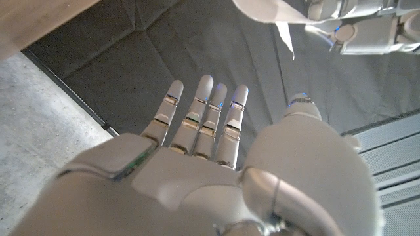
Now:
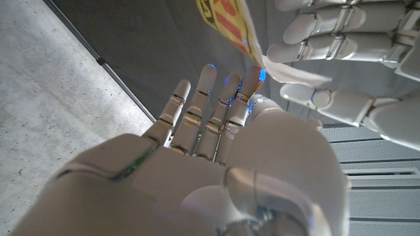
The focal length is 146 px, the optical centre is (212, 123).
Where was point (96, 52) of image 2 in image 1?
[101, 119]
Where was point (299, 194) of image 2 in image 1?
moved
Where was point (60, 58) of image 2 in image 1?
[67, 130]
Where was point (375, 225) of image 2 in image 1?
out of view
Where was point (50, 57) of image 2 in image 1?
[58, 131]
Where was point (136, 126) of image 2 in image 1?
hidden
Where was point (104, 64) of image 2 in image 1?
[109, 128]
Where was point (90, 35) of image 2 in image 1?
[96, 104]
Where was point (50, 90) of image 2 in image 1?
[54, 163]
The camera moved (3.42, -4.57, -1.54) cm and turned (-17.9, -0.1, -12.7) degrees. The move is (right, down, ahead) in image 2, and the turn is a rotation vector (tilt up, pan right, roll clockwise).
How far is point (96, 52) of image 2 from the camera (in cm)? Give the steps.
Same point in image 1: (101, 119)
Lens distortion: small, but non-square pixels can throw off triangulation
Depth ≈ 61.4 cm
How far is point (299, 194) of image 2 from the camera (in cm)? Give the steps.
Same point in image 1: it moved, so can't triangulate
Depth ≈ 4.8 cm
